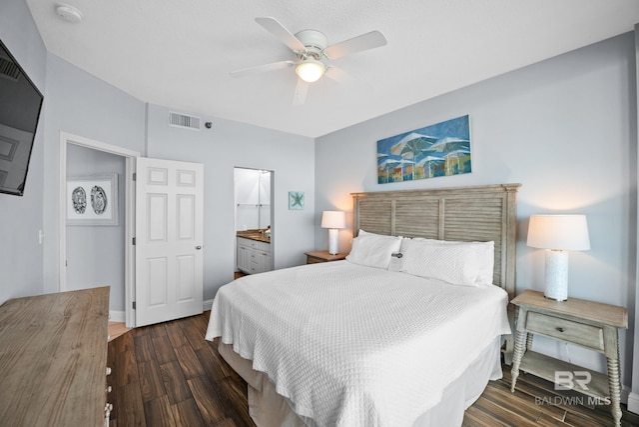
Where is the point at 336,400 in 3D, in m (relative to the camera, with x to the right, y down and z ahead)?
(0.08, 0.84, 1.21)

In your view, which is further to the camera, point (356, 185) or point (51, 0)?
point (356, 185)

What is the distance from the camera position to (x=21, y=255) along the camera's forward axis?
173 cm

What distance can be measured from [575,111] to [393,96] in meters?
1.62

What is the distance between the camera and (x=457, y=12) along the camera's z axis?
178 cm

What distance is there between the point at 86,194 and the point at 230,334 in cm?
286

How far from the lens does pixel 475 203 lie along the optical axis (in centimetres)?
278

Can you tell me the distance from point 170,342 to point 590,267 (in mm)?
3947

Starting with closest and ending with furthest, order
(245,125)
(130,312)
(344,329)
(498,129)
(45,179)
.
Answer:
(344,329)
(45,179)
(498,129)
(130,312)
(245,125)

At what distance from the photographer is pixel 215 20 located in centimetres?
186

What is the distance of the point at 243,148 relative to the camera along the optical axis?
408cm

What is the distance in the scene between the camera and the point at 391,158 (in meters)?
3.63

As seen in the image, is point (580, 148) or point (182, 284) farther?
point (182, 284)

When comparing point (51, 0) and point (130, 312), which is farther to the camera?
point (130, 312)

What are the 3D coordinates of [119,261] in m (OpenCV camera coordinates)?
(-2.52, 0.60, 3.40)

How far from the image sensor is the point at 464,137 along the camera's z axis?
2912 millimetres

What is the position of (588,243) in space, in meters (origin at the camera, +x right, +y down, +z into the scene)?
(1.98, 0.22, 1.98)

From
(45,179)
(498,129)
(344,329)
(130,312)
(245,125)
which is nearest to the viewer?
(344,329)

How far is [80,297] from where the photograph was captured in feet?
5.81

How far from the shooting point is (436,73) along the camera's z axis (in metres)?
2.58

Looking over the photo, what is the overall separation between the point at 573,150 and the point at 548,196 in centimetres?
41

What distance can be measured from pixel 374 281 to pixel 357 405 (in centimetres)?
139

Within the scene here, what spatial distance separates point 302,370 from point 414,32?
92.2 inches
